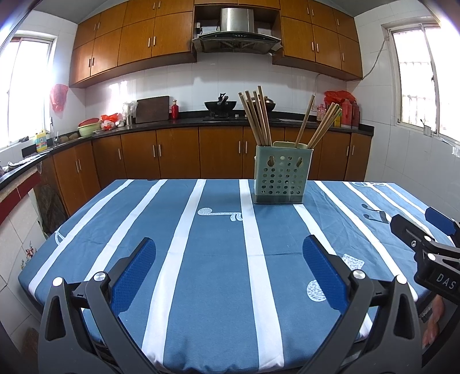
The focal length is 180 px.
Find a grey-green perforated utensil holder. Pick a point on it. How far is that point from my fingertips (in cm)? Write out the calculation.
Where the fingertips would meet: pixel (229, 233), depth ~ 13.1 cm
Grey-green perforated utensil holder: pixel (281, 169), depth ~ 39.0 cm
Ahead = object depth - fingertip depth = 39.0 - 13.1 = 25.9 cm
Right of the fingertips ~ 11.9 cm
Down from the fingertips ~ -7.4 cm
Distance = sqrt(ahead**2 + right**2 + down**2) = sqrt(25.9**2 + 11.9**2 + (-7.4)**2) = 29.4 cm
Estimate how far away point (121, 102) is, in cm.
172.1
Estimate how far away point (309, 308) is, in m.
0.17
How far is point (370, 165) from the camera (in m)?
1.59
